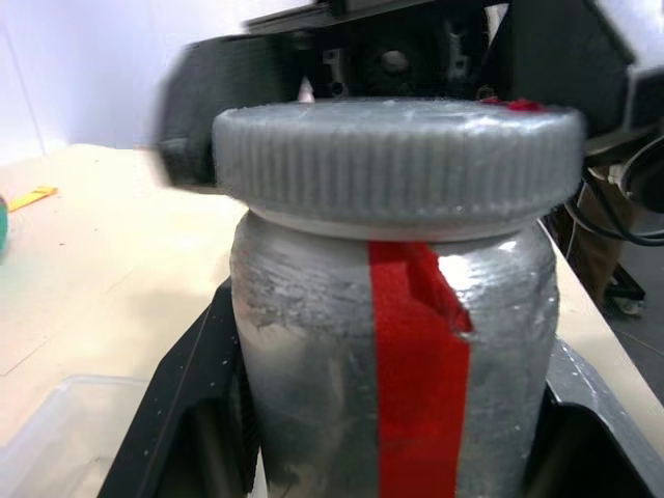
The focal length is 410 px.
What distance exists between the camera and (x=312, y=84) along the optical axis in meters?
0.121

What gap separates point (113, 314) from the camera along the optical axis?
33.7cm

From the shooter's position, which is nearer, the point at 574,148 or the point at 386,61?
the point at 574,148

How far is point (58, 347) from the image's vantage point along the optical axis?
0.303 metres

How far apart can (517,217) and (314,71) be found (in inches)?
3.29

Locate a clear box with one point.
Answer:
(62, 435)

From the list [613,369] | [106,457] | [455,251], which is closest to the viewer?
[455,251]

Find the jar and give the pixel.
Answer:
(398, 352)

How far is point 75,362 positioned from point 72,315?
0.207 ft

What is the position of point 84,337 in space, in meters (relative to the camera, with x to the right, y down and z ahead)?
(-0.186, 0.067, 0.311)

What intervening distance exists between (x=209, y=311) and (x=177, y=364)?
0.038ft

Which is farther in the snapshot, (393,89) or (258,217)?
(393,89)

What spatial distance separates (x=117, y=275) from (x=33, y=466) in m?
0.207

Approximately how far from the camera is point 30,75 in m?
0.709

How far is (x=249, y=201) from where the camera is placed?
58 millimetres

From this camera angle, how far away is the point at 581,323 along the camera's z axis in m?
0.331

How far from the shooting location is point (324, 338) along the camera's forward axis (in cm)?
5.6

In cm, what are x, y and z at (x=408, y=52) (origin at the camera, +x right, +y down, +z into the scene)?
(2.2, -5.5, 11.3)

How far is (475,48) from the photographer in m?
0.107
